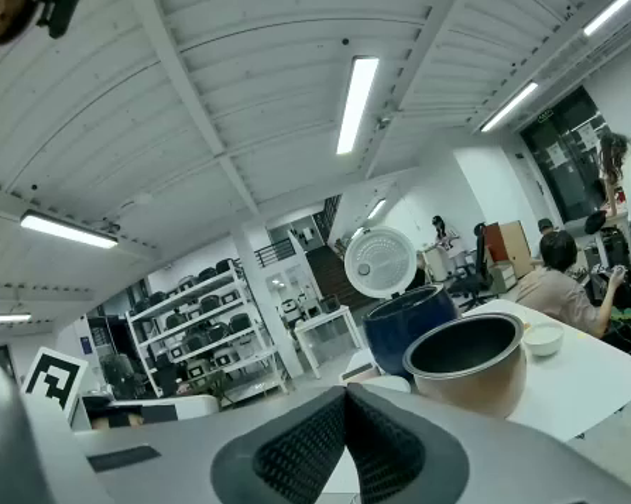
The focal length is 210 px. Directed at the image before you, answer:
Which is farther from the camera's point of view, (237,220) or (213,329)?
(237,220)

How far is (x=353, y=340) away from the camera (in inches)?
127.50

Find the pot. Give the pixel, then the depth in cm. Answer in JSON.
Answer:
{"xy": [469, 359], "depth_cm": 35.4}

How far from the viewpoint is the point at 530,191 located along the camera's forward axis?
2862 mm

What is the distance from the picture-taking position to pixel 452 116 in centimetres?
279.2

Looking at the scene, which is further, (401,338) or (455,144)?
(455,144)

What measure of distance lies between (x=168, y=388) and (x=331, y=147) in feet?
12.846

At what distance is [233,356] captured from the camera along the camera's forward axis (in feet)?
9.285

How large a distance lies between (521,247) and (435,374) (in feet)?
12.343

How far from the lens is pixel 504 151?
302.9 cm

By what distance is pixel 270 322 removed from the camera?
10.565 feet

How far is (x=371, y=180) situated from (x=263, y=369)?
3.758 meters

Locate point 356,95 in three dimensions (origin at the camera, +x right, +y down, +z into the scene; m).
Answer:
(0.302, -1.332, 1.600)

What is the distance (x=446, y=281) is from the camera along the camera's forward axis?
3.563 m

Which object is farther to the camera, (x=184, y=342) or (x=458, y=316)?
(x=184, y=342)

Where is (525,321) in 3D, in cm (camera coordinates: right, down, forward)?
(57.4, 17.7, 39.9)

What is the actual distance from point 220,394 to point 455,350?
3.197m

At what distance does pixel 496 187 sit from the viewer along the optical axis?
2837 mm
